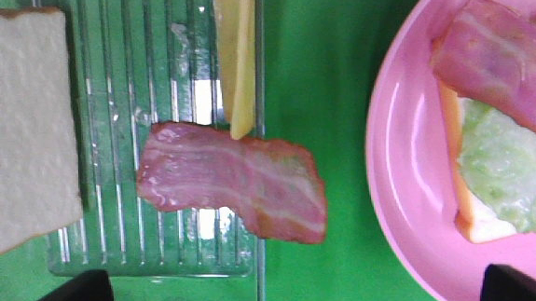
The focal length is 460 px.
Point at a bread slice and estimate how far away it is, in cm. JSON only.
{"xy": [40, 198], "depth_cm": 22.2}
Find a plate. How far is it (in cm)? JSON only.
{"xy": [408, 176], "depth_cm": 25.8}
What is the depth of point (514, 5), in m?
0.235
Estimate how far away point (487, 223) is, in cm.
24.5
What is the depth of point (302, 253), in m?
0.271
